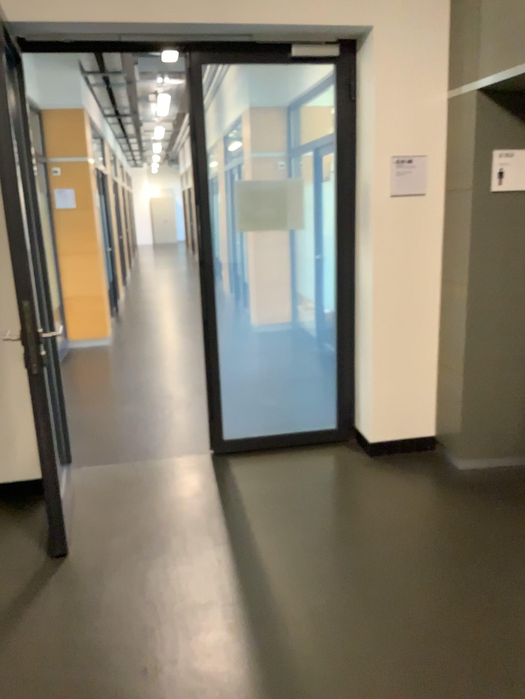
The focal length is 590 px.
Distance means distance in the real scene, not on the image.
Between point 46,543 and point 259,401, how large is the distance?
5.05 feet

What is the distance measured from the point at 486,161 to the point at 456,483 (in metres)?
1.75

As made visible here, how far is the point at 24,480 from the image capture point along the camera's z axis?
3.35 meters

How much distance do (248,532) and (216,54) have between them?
8.42ft

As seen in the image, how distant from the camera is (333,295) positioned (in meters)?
3.71

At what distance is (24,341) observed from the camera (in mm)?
2619

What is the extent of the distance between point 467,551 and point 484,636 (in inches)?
20.9

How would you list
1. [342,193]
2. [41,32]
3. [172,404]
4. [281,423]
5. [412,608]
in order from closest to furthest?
[412,608]
[41,32]
[342,193]
[281,423]
[172,404]

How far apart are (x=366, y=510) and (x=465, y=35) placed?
99.1 inches

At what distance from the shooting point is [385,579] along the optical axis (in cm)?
250

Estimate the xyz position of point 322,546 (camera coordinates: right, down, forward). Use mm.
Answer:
(285, 952, 2744)

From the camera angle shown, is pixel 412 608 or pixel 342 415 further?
pixel 342 415

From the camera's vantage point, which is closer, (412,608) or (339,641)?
(339,641)

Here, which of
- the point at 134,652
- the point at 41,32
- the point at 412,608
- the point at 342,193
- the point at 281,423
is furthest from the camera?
the point at 281,423

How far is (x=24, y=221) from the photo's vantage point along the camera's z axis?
95.3 inches

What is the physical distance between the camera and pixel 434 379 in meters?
3.63

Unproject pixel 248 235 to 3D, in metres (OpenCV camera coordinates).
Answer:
(-0.08, -0.64, 3.55)

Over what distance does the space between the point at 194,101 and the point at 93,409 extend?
2450 millimetres

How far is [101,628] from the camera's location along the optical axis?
227cm

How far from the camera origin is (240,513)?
306 cm

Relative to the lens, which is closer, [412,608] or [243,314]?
[412,608]

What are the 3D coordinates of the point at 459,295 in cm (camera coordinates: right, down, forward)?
(112, -27, 333)

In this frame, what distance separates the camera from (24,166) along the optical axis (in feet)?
7.86
